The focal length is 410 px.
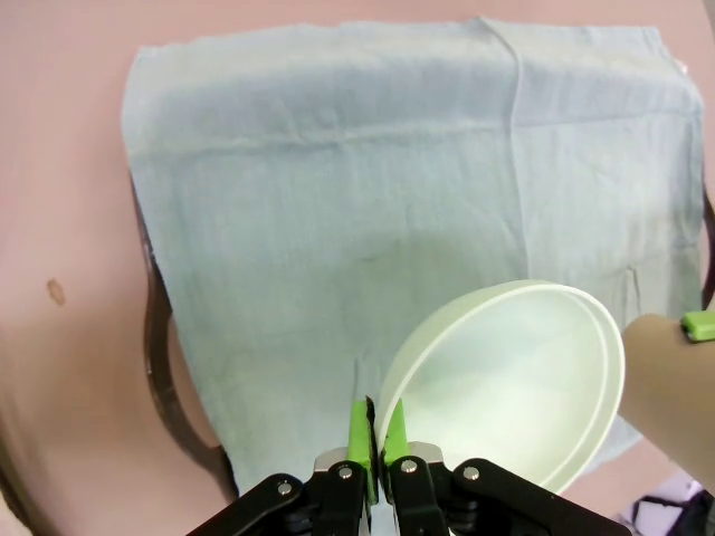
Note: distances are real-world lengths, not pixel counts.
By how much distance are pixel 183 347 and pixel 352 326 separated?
91mm

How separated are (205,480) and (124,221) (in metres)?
0.163

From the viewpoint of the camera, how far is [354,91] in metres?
0.185

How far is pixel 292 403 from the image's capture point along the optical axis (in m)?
0.218

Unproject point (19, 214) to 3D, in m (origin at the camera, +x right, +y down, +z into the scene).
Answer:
(-0.171, -0.032, 0.158)

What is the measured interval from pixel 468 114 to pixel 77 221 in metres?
0.216

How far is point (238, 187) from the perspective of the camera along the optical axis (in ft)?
0.614

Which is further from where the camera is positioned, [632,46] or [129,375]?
[632,46]

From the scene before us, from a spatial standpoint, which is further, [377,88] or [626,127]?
[626,127]

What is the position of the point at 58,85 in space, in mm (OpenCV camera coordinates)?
(-148, -97, 151)

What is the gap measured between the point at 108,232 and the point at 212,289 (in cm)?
6.2

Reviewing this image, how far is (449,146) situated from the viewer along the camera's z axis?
212 millimetres

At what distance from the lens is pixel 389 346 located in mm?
222

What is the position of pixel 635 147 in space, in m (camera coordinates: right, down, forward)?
(0.225, -0.102, 0.253)

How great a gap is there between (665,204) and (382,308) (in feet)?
0.885

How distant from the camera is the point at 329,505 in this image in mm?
84

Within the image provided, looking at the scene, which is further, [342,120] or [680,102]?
[680,102]

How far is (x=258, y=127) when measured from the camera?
7.10 inches

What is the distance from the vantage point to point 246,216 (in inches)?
7.53

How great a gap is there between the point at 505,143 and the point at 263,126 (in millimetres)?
141

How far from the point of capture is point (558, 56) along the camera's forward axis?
215 mm
